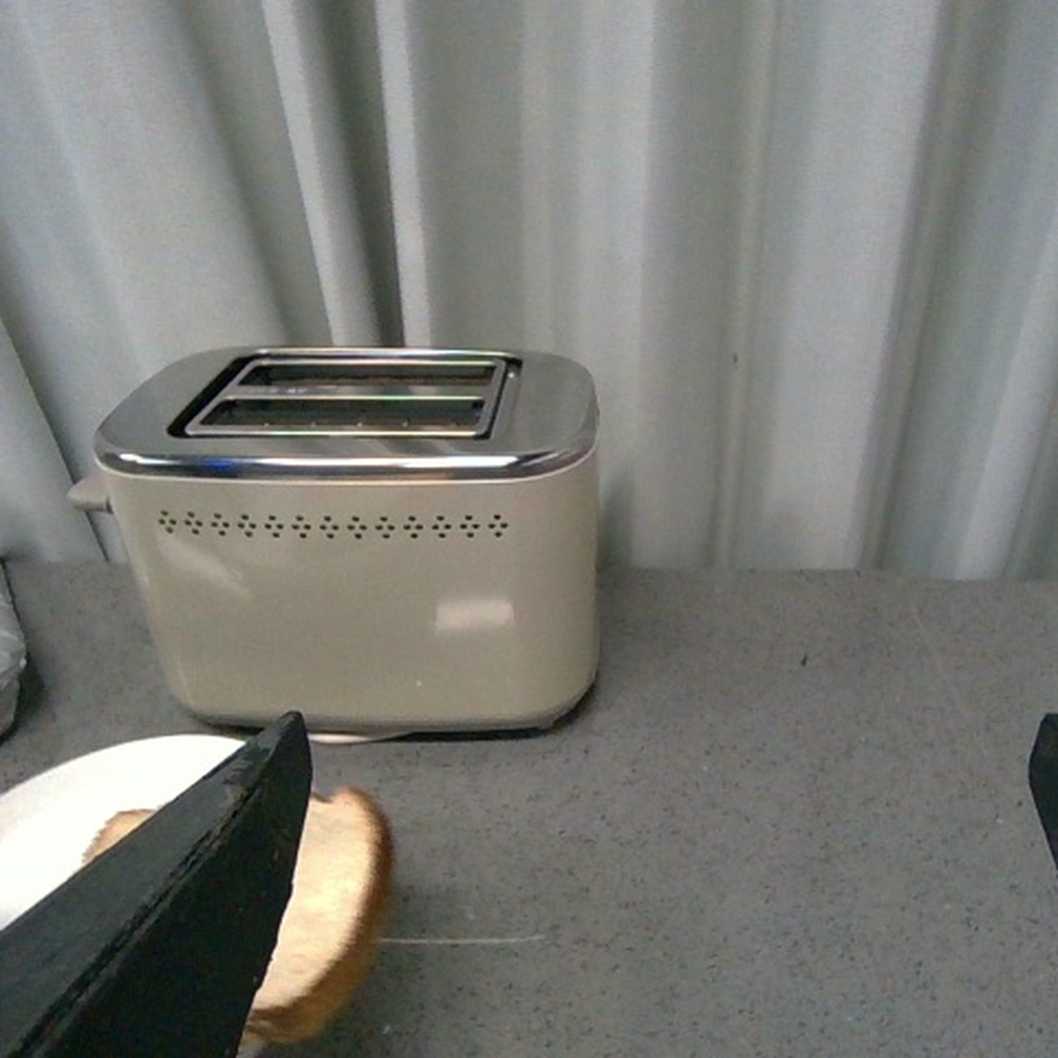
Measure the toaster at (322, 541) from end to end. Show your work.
True span ~ 23.6 cm
Endpoints: (124, 541), (596, 541)
Span in pixels = 596 - 124 = 472 px
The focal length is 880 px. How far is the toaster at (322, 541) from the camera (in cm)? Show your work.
Distance = focal length * true span / span in pixels = 880 * 23.6 / 472 = 44.0 cm
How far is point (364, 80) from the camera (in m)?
0.52
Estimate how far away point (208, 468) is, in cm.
40.4
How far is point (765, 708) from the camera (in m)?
0.52
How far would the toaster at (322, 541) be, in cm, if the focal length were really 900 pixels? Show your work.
Distance = focal length * true span / span in pixels = 900 * 23.6 / 472 = 45.0 cm
